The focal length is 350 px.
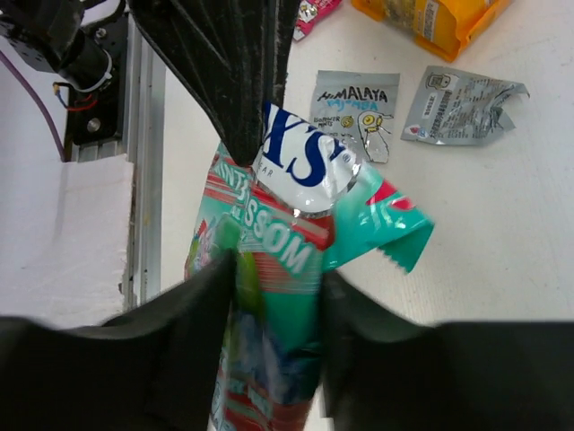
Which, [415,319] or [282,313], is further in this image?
[415,319]

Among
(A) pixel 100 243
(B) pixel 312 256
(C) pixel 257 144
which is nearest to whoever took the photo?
(B) pixel 312 256

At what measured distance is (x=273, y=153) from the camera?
131mm

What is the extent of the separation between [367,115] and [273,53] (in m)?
0.263

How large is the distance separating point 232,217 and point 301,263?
0.157 feet

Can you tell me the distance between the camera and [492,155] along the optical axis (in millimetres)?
335

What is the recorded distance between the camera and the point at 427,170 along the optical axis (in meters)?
0.347

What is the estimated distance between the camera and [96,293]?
1.312ft

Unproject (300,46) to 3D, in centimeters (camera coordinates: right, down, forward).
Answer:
(1.5, -21.0, 42.1)

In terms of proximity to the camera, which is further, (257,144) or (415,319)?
(415,319)

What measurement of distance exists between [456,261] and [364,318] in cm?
27.7

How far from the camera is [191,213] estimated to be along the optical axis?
39.9cm

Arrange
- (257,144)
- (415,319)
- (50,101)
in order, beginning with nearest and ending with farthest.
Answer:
(257,144), (415,319), (50,101)

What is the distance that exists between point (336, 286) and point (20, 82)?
2.034ft

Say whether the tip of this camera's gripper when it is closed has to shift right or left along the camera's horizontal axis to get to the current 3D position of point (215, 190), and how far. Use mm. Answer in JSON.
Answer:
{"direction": "left", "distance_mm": 28}

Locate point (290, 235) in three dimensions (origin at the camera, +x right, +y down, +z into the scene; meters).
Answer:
(0.001, 0.005, 0.120)

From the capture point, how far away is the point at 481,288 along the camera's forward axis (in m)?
0.309

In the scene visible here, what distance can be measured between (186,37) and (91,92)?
0.414 metres

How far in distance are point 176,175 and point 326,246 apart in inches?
13.45

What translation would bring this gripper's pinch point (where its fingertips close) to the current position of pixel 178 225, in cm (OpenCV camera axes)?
(-11.7, -1.1, 24.9)

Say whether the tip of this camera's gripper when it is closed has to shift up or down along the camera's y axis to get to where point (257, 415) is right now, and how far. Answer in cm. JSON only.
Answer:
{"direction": "down", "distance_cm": 5.5}

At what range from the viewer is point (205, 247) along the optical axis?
172 millimetres

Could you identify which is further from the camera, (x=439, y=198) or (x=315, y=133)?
(x=439, y=198)

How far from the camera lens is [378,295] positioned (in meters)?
0.328

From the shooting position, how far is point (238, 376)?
13.3 centimetres

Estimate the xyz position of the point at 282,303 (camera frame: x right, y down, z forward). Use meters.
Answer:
(-0.001, 0.028, 0.119)

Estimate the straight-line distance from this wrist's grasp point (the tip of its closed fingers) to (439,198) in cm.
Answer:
24.5
